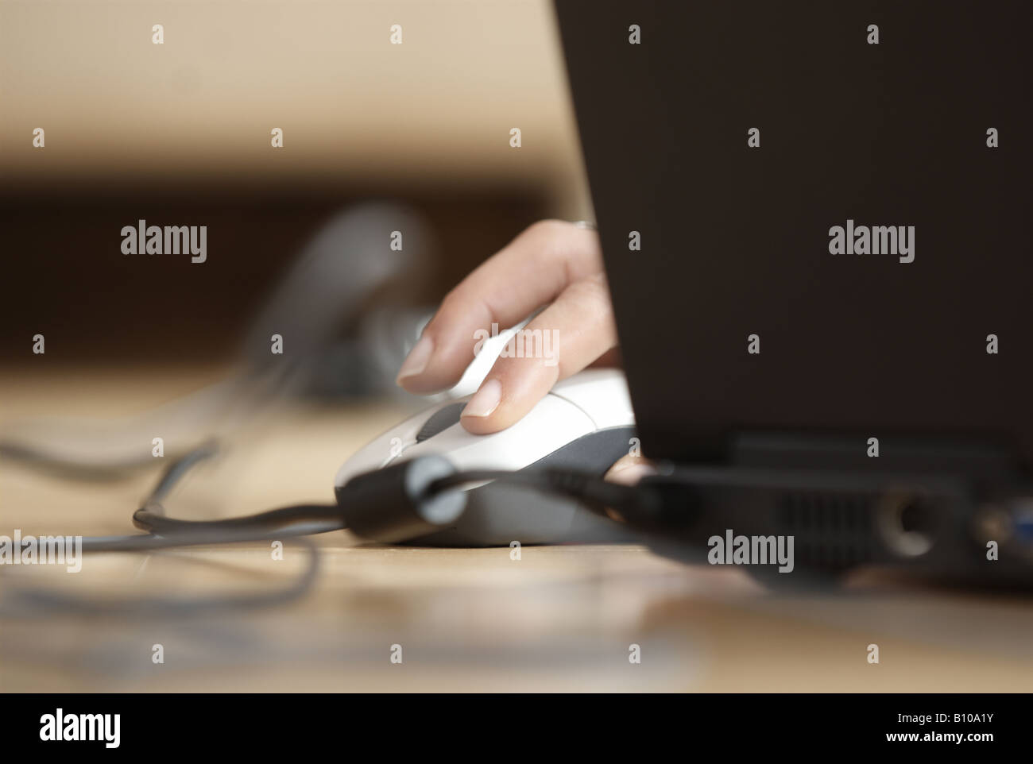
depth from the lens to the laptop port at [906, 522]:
30cm
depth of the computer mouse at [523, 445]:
38cm
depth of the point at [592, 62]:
31cm
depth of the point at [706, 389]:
32cm
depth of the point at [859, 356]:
30cm
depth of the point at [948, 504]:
29cm
